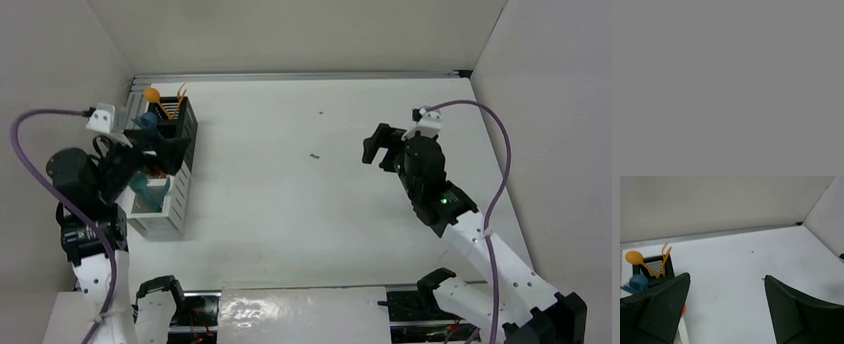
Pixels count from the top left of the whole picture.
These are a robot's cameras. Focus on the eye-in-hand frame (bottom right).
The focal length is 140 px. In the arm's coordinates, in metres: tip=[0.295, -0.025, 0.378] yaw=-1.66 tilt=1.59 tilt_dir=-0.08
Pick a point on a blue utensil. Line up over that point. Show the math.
Blue utensil: at (637, 282)
Going straight down, the gripper lands at: (708, 342)
Gap right in the image ≈ -0.197 m
Gap up in the image ≈ 0.096 m
Image right, in the arm's axes = (cos(yaw), sin(yaw)) = (cos(-1.66), sin(-1.66)) = (-0.089, -0.996)
Image up, in the arm's axes = (-sin(yaw), cos(yaw)) = (0.996, -0.089)
Move = gap right × image right + gap up × image up = -0.197 × (-0.089, -0.996) + 0.096 × (0.996, -0.089) = (0.113, 0.188) m
New position = tip + move = (0.295, -0.025) + (0.113, 0.188) = (0.408, 0.163) m
Length of the move = √(0.113² + 0.188²) = 0.219 m
Lined up before the move (within 0.02 m)? 0.219 ≥ 0.02, so no
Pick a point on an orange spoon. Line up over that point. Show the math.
Orange spoon: at (634, 257)
Going straight down, the gripper lands at: (708, 342)
Gap right in the image ≈ -0.243 m
Gap up in the image ≈ 0.176 m
Image right, in the arm's axes = (cos(yaw), sin(yaw)) = (cos(-1.66), sin(-1.66)) = (-0.089, -0.996)
Image up, in the arm's axes = (-sin(yaw), cos(yaw)) = (0.996, -0.089)
Move = gap right × image right + gap up × image up = -0.243 × (-0.089, -0.996) + 0.176 × (0.996, -0.089) = (0.197, 0.226) m
New position = tip + move = (0.295, -0.025) + (0.197, 0.226) = (0.492, 0.201) m
Length of the move = √(0.197² + 0.226²) = 0.300 m
Lined up before the move (within 0.02 m)? 0.300 ≥ 0.02, so no
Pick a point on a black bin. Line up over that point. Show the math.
Black bin: at (655, 270)
Going straight down, the gripper lands at: (708, 342)
Gap right in the image ≈ -0.204 m
Gap up in the image ≈ 0.190 m
Image right, in the arm's axes = (cos(yaw), sin(yaw)) = (cos(-1.66), sin(-1.66)) = (-0.089, -0.996)
Image up, in the arm's axes = (-sin(yaw), cos(yaw)) = (0.996, -0.089)
Move = gap right × image right + gap up × image up = -0.204 × (-0.089, -0.996) + 0.190 × (0.996, -0.089) = (0.207, 0.186) m
New position = tip + move = (0.295, -0.025) + (0.207, 0.186) = (0.502, 0.161) m
Length of the move = √(0.207² + 0.186²) = 0.278 m
Lined up before the move (within 0.02 m)? 0.278 ≥ 0.02, so no
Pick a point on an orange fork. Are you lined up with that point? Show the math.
Orange fork: at (664, 260)
Going straight down, the gripper lands at: (708, 342)
Gap right in the image ≈ -0.167 m
Gap up in the image ≈ 0.192 m
Image right, in the arm's axes = (cos(yaw), sin(yaw)) = (cos(-1.66), sin(-1.66)) = (-0.089, -0.996)
Image up, in the arm's axes = (-sin(yaw), cos(yaw)) = (0.996, -0.089)
Move = gap right × image right + gap up × image up = -0.167 × (-0.089, -0.996) + 0.192 × (0.996, -0.089) = (0.206, 0.149) m
New position = tip + move = (0.295, -0.025) + (0.206, 0.149) = (0.501, 0.124) m
Length of the move = √(0.206² + 0.149²) = 0.254 m
Lined up (within 0.02 m)? 0.254 ≥ 0.02, so no
